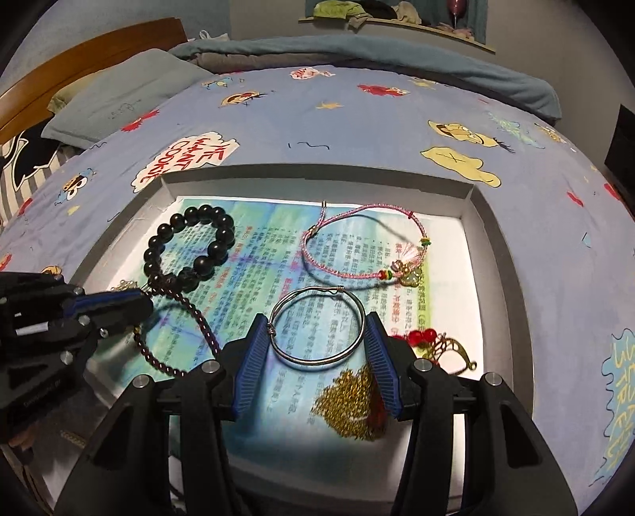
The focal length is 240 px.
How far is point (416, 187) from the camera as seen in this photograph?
0.163 metres

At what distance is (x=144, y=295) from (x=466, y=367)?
0.188 meters

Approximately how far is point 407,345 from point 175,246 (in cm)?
18.3

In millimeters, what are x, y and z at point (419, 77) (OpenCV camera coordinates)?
(398, -691, 665)

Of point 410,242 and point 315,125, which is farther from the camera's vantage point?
point 315,125

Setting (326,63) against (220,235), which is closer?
(220,235)

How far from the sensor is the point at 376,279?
5.69 inches

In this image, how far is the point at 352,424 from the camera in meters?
0.093

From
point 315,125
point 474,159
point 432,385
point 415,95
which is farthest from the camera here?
point 415,95

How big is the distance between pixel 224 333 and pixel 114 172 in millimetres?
390

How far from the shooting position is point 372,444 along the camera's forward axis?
3.33 inches

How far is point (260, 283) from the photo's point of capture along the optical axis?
15.0 cm

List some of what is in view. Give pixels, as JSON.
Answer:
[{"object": "large black-bead bracelet", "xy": [190, 246]}, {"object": "silver wire bangle", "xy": [317, 325]}, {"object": "pink cord bracelet", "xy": [365, 246]}]

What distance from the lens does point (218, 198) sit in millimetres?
211

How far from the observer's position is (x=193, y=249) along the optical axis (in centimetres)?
17.5

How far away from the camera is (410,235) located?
162 millimetres

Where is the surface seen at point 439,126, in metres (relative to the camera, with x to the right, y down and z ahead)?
(0.205, -0.219, 0.317)

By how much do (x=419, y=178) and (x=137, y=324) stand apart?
0.213 meters
